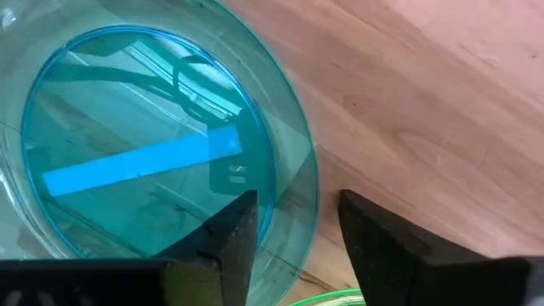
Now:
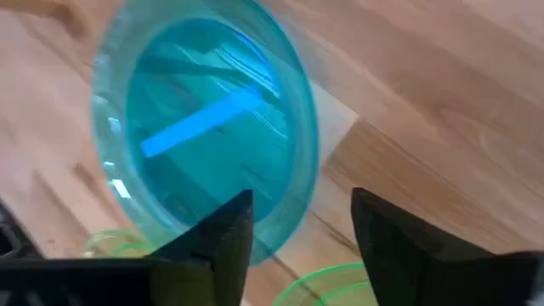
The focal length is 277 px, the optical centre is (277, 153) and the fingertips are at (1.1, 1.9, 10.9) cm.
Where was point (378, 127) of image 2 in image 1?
[336, 153]
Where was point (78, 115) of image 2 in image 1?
out of view
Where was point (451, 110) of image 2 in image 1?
[409, 134]
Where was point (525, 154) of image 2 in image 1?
[476, 171]
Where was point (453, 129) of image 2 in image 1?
[411, 152]
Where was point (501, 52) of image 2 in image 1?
[452, 75]
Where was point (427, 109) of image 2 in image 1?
[385, 133]
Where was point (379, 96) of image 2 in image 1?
[336, 122]
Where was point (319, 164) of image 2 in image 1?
[273, 198]
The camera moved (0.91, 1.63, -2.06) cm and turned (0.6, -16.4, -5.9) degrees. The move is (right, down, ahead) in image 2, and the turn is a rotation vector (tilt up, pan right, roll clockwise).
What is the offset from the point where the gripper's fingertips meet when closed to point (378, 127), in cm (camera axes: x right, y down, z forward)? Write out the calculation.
Match in image 1: (336, 153)
Lens distortion: small
Without the rotation = (336, 153) rotated by (-0.6, 16.4, 5.9) degrees = (426, 167)
Shift in x = 426 - 378 = 48 px
Pixels from centre = 426 - 277 = 149 px
Depth = (focal length * move right - pixels from centre * move ahead) / shift = (277 * 0.91 - 149 * (-2.06)) / 48 = (252.07 - (-306.94)) / 48 = 559.01 / 48 = 11.6 cm
Right of the camera = (x - centre x) * depth / focal length = (378 - 277) * 11.6 / 277 = 4.2 cm
Down from the camera = (y - centre y) * depth / focal length = (127 - 153) * 11.6 / 277 = -1.1 cm
From the fingertips = (right, down, depth) - fingertips = (4.2, -1.1, 11.6) - (1.1, 1.9, 10.9) = (3.1, -3.0, 0.7) cm
Between the fingers? no
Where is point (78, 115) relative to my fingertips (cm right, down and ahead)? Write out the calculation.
Match in image 1: out of view, so can't triangulate
Depth ≈ 21.4 cm
Right of the camera ≈ -15.6 cm
Down from the camera ≈ -3.0 cm
From the fingertips = (right, down, depth) - fingertips = (-15.6, -3.0, 21.4) - (1.1, 1.9, 10.9) = (-16.7, -4.9, 10.5) cm
Between the fingers? no
